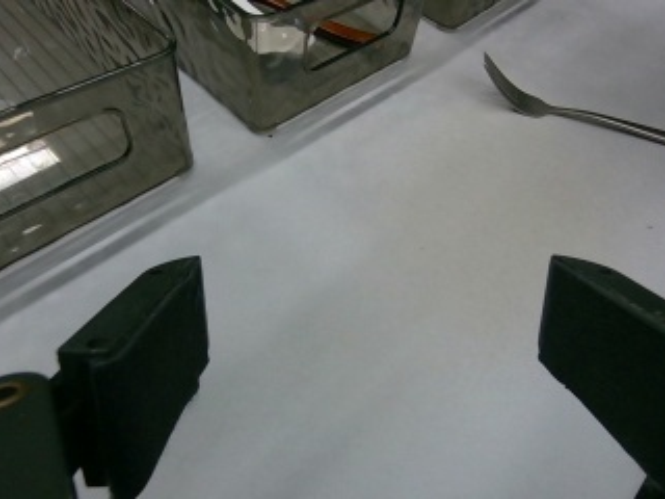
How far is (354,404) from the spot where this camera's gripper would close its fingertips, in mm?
104

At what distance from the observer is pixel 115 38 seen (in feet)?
0.806

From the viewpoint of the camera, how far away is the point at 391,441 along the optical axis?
0.190 m

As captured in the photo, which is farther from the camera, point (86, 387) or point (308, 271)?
point (308, 271)

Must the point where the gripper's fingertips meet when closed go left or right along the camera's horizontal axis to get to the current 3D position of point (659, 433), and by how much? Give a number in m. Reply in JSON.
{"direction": "right", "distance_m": 0.040}

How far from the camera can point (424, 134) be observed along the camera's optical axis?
29.6cm

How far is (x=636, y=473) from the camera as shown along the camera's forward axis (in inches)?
7.61

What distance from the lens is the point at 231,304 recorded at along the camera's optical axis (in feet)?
0.708

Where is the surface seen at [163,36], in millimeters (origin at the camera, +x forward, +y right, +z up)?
(202, -76, 96)

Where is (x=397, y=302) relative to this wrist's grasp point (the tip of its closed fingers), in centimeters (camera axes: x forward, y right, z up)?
(11.4, 2.1, -2.0)

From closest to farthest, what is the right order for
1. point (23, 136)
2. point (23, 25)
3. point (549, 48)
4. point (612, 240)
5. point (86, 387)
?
point (86, 387) → point (23, 136) → point (612, 240) → point (23, 25) → point (549, 48)

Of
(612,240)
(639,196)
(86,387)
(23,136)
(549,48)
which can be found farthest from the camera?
(549,48)

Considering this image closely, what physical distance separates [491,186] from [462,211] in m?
0.031

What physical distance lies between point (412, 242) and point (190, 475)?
0.504ft

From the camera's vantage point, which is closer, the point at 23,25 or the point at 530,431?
the point at 530,431

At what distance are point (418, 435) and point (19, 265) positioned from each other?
7.93 inches

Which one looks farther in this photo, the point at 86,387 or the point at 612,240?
the point at 612,240

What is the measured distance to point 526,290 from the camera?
0.238 m

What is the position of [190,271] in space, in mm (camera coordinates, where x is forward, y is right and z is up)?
(89, -28, -4)

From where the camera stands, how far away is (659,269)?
0.256 metres

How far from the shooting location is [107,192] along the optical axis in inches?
8.81

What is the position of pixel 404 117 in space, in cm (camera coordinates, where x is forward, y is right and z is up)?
(30.2, 4.8, 8.9)

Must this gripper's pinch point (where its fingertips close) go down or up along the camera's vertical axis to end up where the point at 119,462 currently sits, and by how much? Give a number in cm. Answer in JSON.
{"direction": "down", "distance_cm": 2.5}

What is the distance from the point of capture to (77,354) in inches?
2.49

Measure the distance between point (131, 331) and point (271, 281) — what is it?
0.514ft

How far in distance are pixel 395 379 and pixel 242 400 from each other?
0.226ft

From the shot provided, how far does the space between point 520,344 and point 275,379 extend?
120 millimetres
